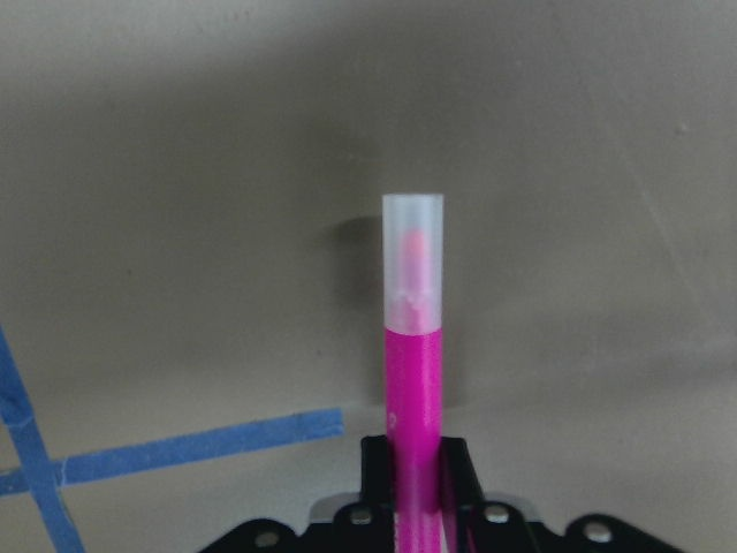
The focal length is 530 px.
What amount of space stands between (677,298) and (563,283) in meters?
0.04

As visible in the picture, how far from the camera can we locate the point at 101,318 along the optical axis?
0.542 feet

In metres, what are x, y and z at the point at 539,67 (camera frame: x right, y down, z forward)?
(0.047, -0.059, 0.149)

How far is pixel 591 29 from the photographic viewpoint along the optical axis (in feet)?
0.48

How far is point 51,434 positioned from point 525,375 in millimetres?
155

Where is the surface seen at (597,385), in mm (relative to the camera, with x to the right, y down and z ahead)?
(71, 34, 169)

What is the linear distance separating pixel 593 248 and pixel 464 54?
0.07 meters

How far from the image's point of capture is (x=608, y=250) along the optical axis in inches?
6.29

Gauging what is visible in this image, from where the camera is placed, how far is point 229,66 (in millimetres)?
149

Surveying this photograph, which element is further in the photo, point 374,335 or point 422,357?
point 374,335

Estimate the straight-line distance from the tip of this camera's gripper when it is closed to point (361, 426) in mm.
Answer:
22

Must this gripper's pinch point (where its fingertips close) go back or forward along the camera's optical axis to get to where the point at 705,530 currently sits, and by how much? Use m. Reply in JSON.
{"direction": "forward", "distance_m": 0.020}

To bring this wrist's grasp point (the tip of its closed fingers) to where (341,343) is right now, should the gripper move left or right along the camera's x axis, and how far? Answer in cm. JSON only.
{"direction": "left", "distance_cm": 2.2}

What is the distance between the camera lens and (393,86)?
0.492 feet

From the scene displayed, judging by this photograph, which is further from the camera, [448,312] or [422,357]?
[448,312]

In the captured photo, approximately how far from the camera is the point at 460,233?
159 mm

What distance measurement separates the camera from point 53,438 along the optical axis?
17.4cm

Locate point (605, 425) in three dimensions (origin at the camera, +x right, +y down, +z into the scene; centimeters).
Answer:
(7.5, 4.7, 17.2)

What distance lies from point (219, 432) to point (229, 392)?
0.58 inches

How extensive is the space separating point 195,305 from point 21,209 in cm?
5.8

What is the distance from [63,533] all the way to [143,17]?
0.17 metres

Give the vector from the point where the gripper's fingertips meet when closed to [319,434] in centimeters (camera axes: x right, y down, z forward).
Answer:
(-2.9, -0.7, 1.3)

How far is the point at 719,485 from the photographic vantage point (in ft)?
0.58

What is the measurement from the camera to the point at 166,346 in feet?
0.55

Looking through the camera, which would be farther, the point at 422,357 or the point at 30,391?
the point at 30,391
